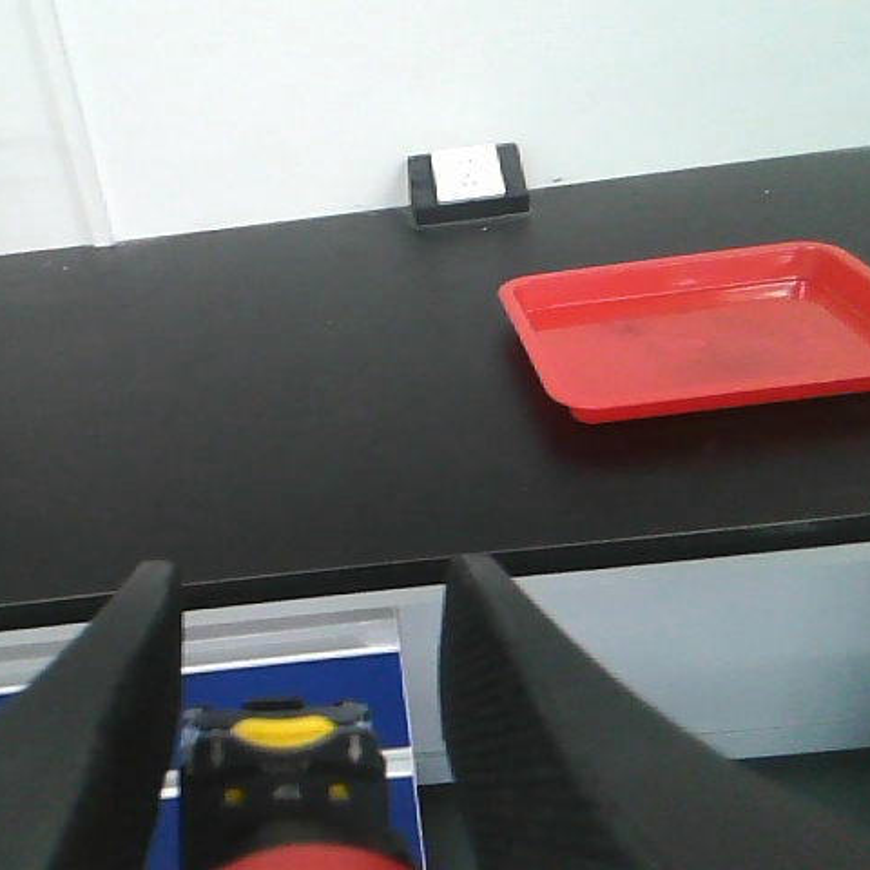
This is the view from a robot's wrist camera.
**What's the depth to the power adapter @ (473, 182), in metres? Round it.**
Depth: 1.16 m.

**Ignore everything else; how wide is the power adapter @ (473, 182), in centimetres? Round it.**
It's about 14 cm across.

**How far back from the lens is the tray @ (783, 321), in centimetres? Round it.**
It's roughly 82 cm from the lens.

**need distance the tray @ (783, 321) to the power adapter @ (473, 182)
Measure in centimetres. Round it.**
About 46 cm apart.

